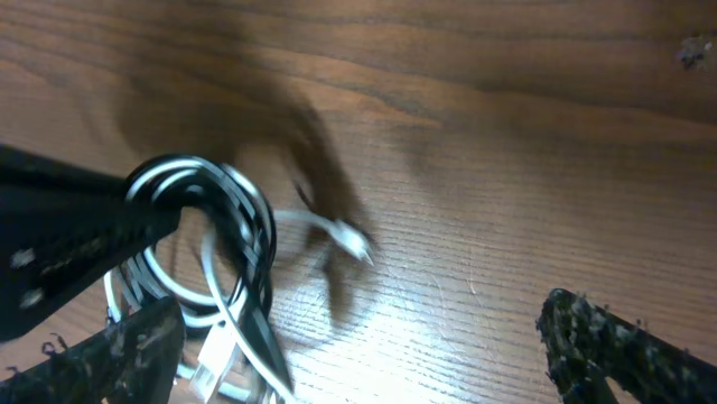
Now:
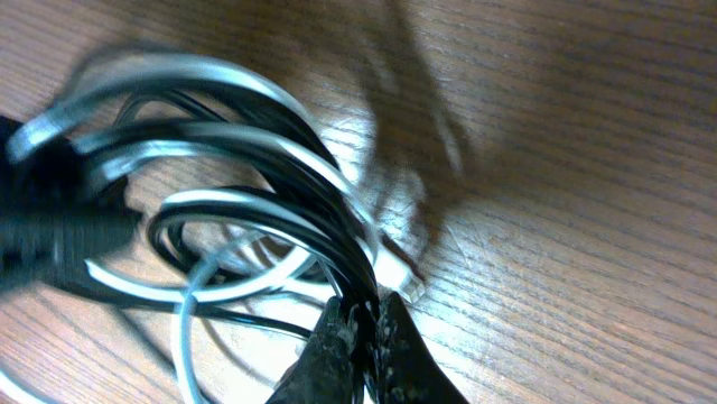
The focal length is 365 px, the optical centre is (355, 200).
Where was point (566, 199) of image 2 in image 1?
[392, 281]
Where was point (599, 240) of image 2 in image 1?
[415, 301]
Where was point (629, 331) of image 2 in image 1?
[447, 354]
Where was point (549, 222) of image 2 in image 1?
[388, 296]
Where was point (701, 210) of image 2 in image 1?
[452, 277]
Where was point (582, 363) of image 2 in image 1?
[431, 382]
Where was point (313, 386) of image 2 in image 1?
on the gripper
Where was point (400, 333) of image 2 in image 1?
on the gripper
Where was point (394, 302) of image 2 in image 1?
on the gripper
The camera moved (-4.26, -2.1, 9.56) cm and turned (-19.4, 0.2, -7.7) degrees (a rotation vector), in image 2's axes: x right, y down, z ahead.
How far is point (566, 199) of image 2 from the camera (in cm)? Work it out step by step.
Same point in image 1: (392, 281)
Lens distortion: small
Without the rotation = (392, 281) rotated by (19.4, -0.2, 7.7) degrees = (387, 160)
Parallax in x = 387 - 566 = -179 px
Pixels from centre = 387 - 355 = 32 px
Depth = (focal length · move right - pixels from centre · move ahead) / parallax = (365 · (-4.26) - 32 · 9.56) / (-179) = (-1554.9 - 305.92) / (-179) = -1860.82 / (-179) = 10.4 cm
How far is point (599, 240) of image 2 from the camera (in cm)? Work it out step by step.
Same point in image 1: (415, 301)
Lens distortion: small
Without the rotation = (415, 301) rotated by (19.4, -0.2, 7.7) degrees = (406, 182)
Parallax in x = 406 - 599 = -193 px
Pixels from centre = 406 - 355 = 51 px
Depth = (focal length · move right - pixels from centre · move ahead) / parallax = (365 · (-4.26) - 51 · 9.56) / (-193) = (-1554.9 - 487.56) / (-193) = -2042.46 / (-193) = 10.6 cm
